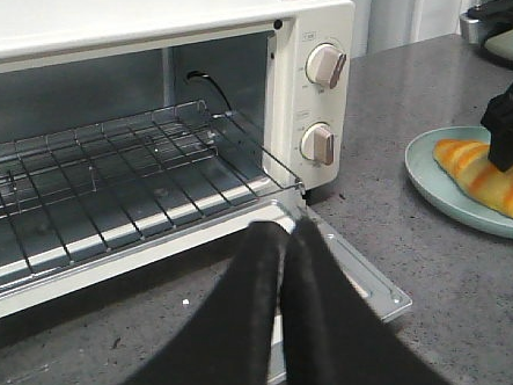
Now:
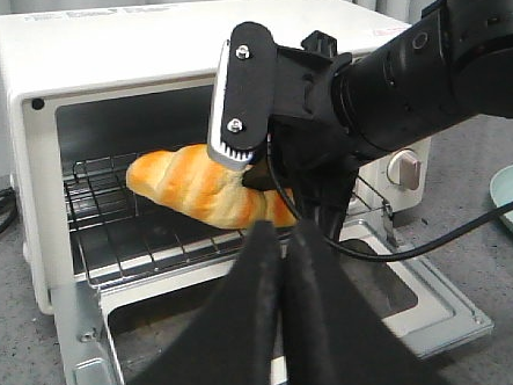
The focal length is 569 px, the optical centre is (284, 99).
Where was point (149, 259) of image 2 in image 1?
[25, 264]
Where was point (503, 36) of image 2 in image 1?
moved
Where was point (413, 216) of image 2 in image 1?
[330, 191]
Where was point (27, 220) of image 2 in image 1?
out of view
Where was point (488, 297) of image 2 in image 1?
[406, 271]
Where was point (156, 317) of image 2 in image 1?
[42, 327]
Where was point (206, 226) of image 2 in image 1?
[96, 221]
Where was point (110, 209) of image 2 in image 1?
out of view
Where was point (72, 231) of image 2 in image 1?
out of view
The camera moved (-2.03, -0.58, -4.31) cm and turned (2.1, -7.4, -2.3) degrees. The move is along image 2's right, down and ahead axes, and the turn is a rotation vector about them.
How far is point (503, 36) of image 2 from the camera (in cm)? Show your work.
Match in image 1: it moved, so can't triangulate
Depth ≈ 22.6 cm
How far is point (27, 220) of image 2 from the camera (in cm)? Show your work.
Match in image 1: out of view, so can't triangulate
Depth ≈ 38.8 cm
